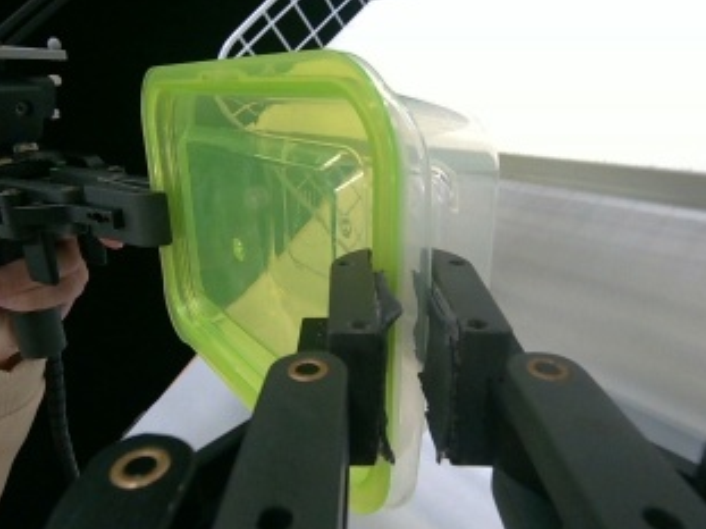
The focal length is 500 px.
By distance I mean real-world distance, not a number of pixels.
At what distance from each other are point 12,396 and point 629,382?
389 mm

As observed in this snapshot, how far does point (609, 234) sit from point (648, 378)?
4.47 inches

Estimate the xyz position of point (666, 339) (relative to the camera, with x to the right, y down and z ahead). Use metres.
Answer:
(0.187, 0.045, 0.292)

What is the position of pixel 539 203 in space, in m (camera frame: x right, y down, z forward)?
(0.157, -0.052, 0.415)

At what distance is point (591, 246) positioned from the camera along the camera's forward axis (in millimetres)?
359

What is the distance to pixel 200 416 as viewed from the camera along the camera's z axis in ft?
1.650

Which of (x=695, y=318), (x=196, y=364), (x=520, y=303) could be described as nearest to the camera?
(x=695, y=318)

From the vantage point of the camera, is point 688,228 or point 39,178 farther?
point 688,228

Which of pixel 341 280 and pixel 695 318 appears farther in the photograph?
pixel 695 318

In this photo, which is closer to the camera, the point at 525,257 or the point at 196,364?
the point at 525,257

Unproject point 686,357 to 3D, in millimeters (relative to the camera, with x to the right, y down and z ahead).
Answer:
(191, 53, 280)

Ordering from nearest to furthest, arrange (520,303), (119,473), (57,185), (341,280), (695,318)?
(119,473) → (341,280) → (57,185) → (695,318) → (520,303)

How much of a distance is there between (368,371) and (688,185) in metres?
0.358

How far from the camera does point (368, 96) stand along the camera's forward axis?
98mm

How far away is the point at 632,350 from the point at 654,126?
185 mm

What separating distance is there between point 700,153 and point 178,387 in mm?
535

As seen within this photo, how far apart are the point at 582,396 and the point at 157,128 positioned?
210mm

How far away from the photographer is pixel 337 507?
48 mm

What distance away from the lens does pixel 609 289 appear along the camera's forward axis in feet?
1.086

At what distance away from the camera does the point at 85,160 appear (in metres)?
0.265

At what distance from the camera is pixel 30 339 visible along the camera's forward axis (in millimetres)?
279

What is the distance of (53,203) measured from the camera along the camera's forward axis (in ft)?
0.701

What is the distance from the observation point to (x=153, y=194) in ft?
0.707
